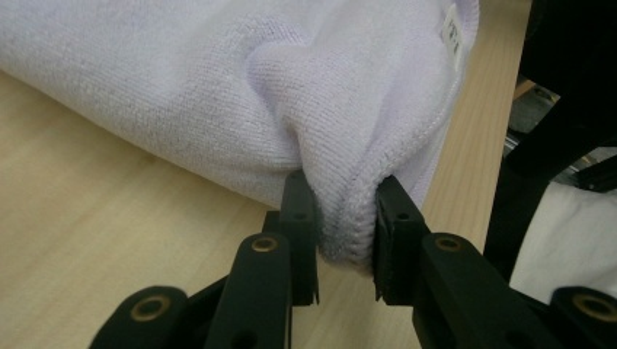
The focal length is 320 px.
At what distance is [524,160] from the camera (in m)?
0.39

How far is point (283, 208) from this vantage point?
0.269 ft

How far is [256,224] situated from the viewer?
0.388 feet

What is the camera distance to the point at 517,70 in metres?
0.24

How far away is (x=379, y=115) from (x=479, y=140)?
4.61 inches

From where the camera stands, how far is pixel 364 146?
0.10 metres

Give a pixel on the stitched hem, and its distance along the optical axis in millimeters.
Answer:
(349, 234), 89 millimeters

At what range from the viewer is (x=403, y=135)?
0.10 m

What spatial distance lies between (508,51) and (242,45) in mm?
232

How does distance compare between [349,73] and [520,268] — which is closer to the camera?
[349,73]

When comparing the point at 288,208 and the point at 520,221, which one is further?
the point at 520,221

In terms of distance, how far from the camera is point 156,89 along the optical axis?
3.86 inches

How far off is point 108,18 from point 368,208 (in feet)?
0.36

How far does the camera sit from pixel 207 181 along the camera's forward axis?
0.422ft

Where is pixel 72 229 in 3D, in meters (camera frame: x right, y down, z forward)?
(-0.083, 0.019, 0.110)

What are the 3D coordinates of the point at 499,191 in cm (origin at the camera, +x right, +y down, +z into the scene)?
(15.5, 1.4, 25.2)

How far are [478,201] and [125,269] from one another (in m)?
0.17

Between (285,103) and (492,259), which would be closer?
(285,103)
